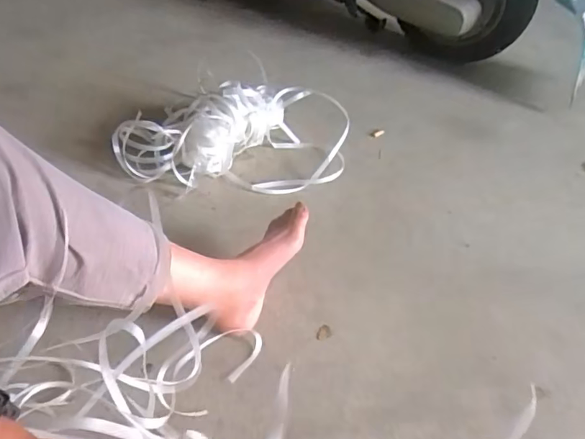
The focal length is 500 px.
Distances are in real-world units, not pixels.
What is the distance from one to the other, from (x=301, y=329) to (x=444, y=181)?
475 millimetres

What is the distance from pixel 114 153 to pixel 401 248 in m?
0.535

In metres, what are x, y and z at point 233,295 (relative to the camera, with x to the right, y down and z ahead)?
(-0.079, 0.100, 0.658)

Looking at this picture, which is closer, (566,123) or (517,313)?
(517,313)

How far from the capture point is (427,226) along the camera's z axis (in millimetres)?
942

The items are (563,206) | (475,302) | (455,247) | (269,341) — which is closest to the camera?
(269,341)

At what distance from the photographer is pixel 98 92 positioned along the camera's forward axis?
3.840 feet

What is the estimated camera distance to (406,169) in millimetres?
1052

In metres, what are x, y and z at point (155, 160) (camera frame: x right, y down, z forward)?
(-0.248, -0.107, 0.884)

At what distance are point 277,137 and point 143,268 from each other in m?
0.604

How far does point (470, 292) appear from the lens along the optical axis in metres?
0.832

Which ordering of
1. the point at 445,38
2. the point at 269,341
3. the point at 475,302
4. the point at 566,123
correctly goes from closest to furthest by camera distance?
the point at 269,341 → the point at 475,302 → the point at 566,123 → the point at 445,38

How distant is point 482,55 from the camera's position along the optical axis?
4.863 feet

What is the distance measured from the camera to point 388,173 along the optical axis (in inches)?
41.06

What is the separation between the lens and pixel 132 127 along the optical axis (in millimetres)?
863

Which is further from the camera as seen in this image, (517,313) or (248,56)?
(248,56)

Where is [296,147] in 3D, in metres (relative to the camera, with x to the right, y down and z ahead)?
(0.003, -0.153, 1.078)

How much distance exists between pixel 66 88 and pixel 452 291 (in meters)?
0.993

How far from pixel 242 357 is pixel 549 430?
0.390 metres

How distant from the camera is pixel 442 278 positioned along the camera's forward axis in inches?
33.10

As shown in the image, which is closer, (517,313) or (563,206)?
(517,313)

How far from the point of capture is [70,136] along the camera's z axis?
1016 millimetres

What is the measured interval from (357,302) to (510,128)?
0.717m
